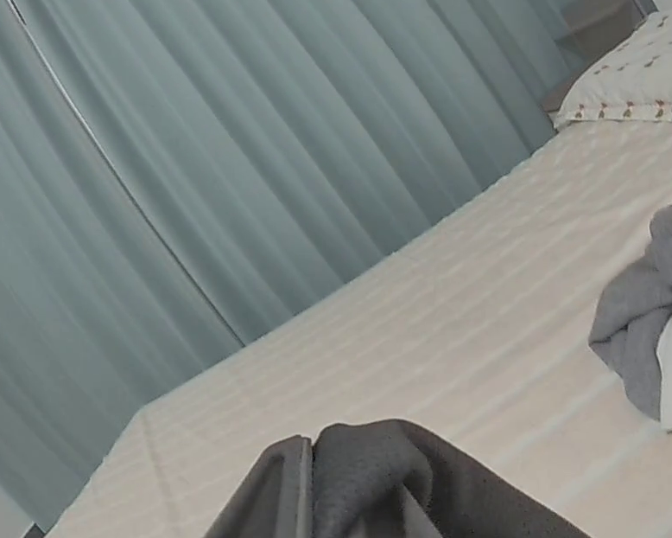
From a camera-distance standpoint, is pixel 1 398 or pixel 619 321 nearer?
pixel 619 321

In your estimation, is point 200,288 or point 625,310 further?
point 200,288

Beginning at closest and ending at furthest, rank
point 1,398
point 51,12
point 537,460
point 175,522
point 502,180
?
point 537,460, point 175,522, point 502,180, point 51,12, point 1,398

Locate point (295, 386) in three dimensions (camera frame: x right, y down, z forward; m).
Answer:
(-0.073, 0.219, 0.830)

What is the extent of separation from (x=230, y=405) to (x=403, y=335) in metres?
0.43

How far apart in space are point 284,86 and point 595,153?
3.110 ft

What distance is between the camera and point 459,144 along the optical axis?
1411 mm

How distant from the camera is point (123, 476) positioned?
2.985 ft

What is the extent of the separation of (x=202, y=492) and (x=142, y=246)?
1049 mm

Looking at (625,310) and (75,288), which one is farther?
(75,288)

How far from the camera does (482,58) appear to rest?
1.36 m

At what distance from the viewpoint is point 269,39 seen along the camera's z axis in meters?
1.31

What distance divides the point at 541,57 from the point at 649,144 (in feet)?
2.90

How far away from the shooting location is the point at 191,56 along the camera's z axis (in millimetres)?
1322

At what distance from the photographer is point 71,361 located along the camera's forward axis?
1634 mm

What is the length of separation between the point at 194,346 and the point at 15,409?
1009 mm

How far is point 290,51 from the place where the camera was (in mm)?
1324

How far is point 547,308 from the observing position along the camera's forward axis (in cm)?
54.7

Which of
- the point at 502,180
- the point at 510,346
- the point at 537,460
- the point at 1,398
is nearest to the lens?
the point at 537,460

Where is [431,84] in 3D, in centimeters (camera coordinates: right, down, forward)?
(31.7, -59.0, 135.9)

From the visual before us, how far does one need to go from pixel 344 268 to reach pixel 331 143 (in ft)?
1.38

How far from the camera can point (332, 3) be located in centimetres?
128.2

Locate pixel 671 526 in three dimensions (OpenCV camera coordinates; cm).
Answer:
(22.3, 17.7, 24.1)
